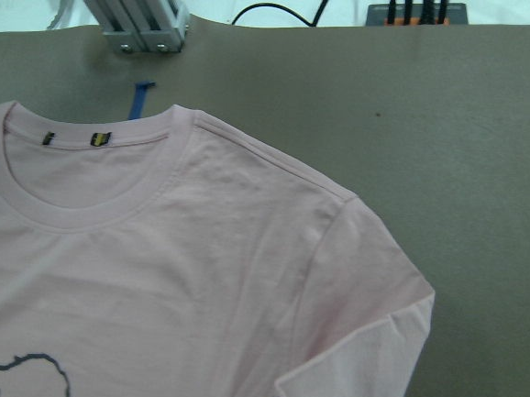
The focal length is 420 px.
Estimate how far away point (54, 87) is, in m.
0.37
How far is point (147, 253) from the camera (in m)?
0.29
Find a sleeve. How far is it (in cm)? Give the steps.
Pixel: (343, 325)
Edges: (297, 306), (421, 349)
Span in pixels = sqrt((421 - 297)^2 + (349 - 306)^2) = 131 px
Real span: about 7.5 cm
Depth = focal length * real span / span in pixels = 420 * 7.5 / 131 = 24.0 cm
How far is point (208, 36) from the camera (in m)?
0.35
